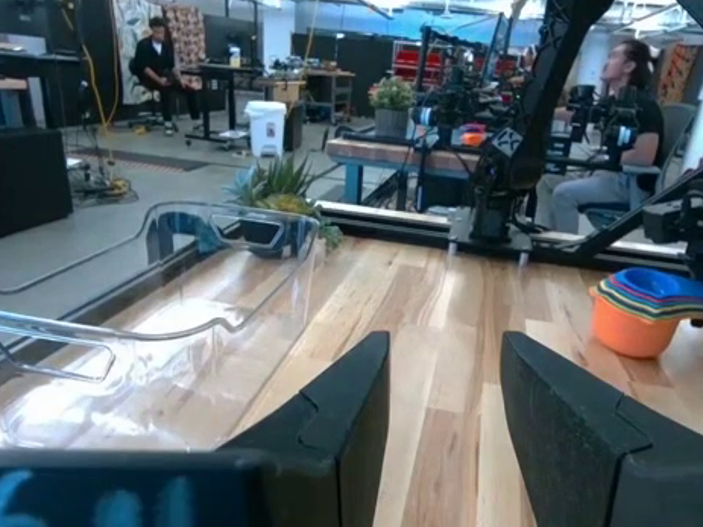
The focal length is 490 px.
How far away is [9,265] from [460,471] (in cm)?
287.4

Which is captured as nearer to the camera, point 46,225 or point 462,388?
point 462,388

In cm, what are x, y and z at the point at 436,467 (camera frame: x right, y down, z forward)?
(5.9, 14.0, 33.1)

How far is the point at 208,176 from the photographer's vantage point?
3967 millimetres

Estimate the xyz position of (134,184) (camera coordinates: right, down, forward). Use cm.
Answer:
(-152.5, -55.8, 368.1)

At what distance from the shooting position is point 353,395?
0.073m

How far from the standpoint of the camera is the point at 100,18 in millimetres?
4096

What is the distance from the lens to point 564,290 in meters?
0.627

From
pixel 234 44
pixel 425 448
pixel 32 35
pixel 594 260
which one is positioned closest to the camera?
pixel 425 448

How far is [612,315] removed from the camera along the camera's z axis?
0.475 meters

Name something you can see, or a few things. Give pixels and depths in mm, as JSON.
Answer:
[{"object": "measuring cups", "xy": [655, 306], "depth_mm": 449}]

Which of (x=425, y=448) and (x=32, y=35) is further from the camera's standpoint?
(x=32, y=35)

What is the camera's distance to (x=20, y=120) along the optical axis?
353.5cm

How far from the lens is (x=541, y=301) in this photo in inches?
23.32

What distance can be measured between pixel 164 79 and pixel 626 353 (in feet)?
15.299

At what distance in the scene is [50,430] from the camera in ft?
1.177

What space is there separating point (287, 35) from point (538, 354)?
489.0cm

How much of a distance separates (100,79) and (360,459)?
4.840m
